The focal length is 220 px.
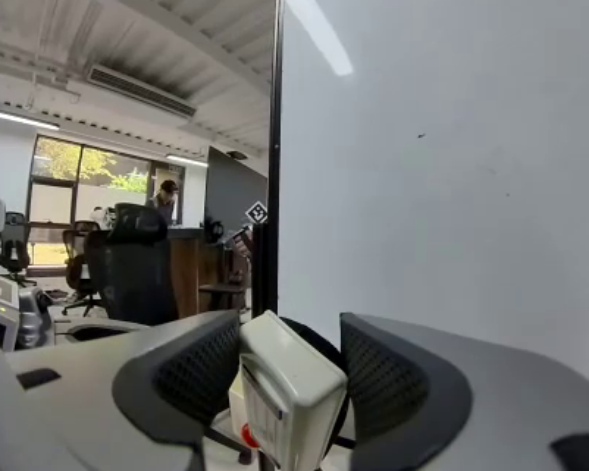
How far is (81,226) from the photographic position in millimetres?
1985

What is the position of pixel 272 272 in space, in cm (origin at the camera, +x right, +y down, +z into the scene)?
(-3.2, 5.4, 32.4)

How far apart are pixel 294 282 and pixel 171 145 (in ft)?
15.573

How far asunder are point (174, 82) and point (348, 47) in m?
3.139

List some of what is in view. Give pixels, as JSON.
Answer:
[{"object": "eraser", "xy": [290, 398]}]

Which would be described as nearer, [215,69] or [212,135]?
[215,69]

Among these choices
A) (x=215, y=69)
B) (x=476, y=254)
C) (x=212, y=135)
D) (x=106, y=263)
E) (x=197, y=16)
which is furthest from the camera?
(x=212, y=135)

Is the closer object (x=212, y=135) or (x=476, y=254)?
(x=476, y=254)

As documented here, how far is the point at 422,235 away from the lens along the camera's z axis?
8.94 inches

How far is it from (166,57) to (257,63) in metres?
1.109

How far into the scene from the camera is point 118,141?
326.8 cm

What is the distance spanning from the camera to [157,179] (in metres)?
3.754

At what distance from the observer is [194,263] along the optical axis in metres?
2.118

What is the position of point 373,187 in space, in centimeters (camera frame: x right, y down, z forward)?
(9.5, -5.6, 25.2)

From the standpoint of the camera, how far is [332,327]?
0.281 meters

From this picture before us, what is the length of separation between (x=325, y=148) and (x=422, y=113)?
0.431ft

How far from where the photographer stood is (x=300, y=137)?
0.300m

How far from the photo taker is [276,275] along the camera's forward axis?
0.322 metres
